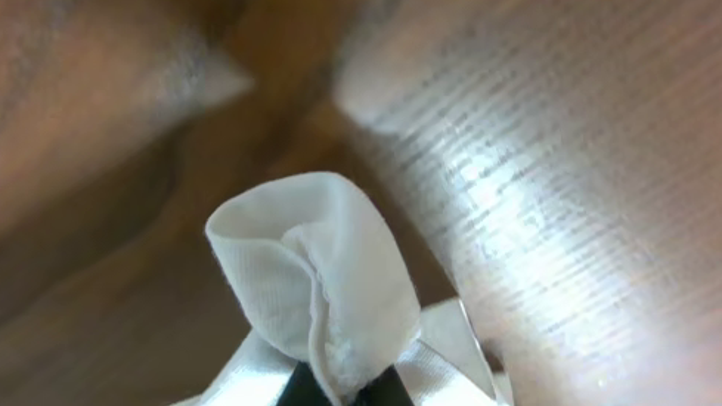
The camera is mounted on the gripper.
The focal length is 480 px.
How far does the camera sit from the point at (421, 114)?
11.3 cm
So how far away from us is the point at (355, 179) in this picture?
12.2 cm
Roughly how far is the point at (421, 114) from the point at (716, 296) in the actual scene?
13.8 cm
